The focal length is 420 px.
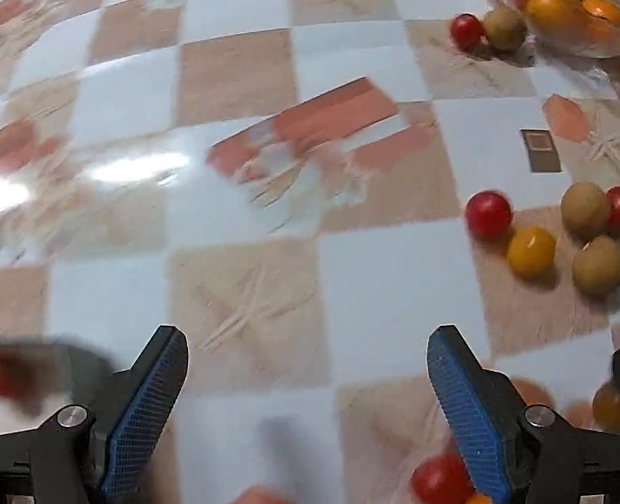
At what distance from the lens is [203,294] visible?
17.3cm

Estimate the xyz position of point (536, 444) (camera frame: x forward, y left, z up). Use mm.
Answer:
(68, -44, -39)

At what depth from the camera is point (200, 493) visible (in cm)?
14.8

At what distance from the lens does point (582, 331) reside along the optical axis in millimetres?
160

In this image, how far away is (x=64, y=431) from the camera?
69 mm

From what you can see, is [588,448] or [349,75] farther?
[349,75]

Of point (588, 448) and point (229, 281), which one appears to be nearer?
point (588, 448)

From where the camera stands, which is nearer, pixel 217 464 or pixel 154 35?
pixel 217 464

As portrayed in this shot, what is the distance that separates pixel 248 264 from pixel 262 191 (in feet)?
0.112

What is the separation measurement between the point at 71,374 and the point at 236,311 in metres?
0.072

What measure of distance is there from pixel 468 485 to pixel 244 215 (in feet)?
0.476

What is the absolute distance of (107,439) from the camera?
2.78 inches

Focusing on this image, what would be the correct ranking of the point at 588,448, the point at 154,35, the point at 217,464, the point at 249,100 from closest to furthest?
the point at 588,448 < the point at 217,464 < the point at 249,100 < the point at 154,35

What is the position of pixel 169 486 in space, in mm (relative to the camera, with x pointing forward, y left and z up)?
(149, 58, -99)

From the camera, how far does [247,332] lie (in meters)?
0.168

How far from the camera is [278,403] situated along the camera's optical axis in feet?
0.522

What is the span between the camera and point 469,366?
3.74 inches

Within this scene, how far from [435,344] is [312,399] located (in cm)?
6.6

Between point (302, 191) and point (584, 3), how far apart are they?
21.5cm

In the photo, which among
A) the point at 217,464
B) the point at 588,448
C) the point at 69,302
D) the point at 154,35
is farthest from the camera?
the point at 154,35

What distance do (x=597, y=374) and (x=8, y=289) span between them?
289 mm

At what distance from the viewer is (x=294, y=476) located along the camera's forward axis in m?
0.150

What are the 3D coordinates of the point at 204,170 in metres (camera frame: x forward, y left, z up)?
(0.191, 0.050, 0.038)
